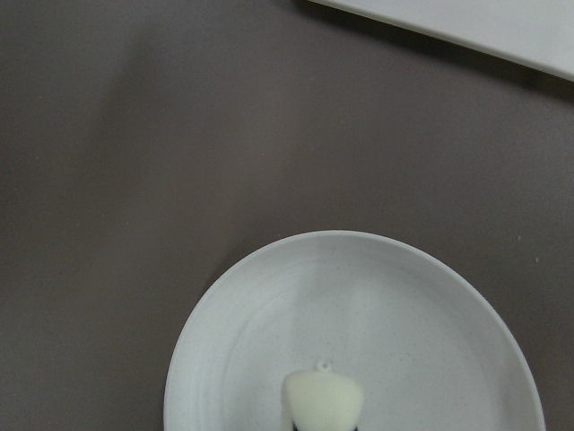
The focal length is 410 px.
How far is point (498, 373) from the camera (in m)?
0.208
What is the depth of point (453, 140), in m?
0.253
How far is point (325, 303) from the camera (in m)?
0.249
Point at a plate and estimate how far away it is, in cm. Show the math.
Position in the image: (360, 301)
Opposite edges: (182, 330), (508, 330)
Apparent span = 508 - 182 = 326 px
Physical span ~ 17.7 cm
Depth = focal length * physical span / apparent span = 410 * 17.7 / 326 = 22.3 cm
